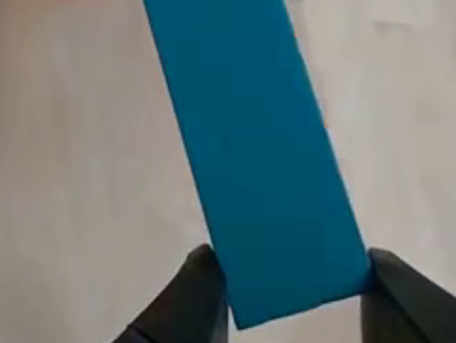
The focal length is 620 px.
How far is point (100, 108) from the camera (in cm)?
23.1
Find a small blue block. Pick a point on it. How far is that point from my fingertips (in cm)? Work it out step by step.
Where the fingertips would meet: pixel (298, 273), depth ~ 10.9 cm
Small blue block: pixel (247, 115), depth ~ 10.2 cm
Forward = object depth - fingertip depth = 10.2 - 10.9 = -0.7 cm
Right of the fingertips ~ -0.9 cm
Down from the fingertips ~ -2.7 cm
Straight-line distance = sqrt(forward**2 + right**2 + down**2) = sqrt((-0.7)**2 + (-0.9)**2 + (-2.7)**2) = 2.9 cm
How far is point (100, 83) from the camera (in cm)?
23.5
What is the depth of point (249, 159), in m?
0.101
